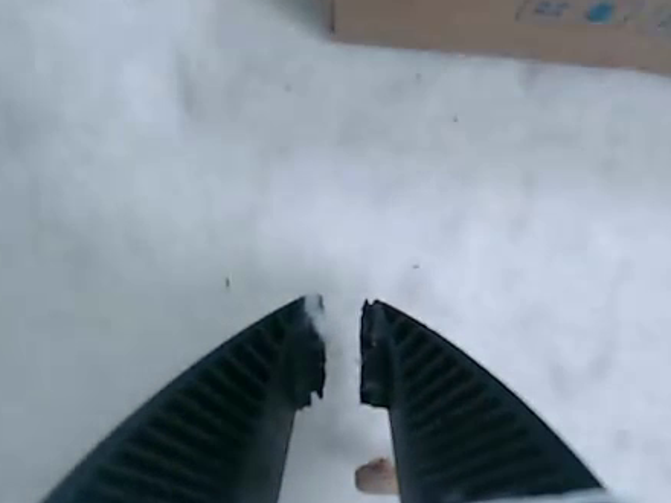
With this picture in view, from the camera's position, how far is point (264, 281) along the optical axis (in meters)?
0.159

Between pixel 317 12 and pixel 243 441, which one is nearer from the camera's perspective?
pixel 243 441

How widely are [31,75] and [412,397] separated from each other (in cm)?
11.3

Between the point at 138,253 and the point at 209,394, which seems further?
the point at 138,253

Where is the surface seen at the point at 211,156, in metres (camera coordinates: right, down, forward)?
(-0.029, -0.022, 0.159)

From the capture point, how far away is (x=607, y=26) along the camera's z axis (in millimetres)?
138

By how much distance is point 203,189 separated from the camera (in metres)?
0.159

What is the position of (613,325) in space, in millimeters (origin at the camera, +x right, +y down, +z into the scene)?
(67, 18, 162)

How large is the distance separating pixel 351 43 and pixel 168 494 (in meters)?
0.109

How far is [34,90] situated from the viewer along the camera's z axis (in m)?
0.158

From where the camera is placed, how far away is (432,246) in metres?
0.161

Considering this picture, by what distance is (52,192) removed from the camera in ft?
0.517

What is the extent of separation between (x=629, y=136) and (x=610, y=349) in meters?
0.052

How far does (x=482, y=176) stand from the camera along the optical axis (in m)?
0.162

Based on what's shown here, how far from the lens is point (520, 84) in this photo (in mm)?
163

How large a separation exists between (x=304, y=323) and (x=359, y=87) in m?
0.064

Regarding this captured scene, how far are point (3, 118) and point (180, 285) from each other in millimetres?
54

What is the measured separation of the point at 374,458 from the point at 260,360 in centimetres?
5.4

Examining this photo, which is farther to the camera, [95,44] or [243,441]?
[95,44]

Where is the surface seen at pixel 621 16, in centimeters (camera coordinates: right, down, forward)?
(5.7, -4.7, 13.2)

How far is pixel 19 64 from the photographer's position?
0.520 ft
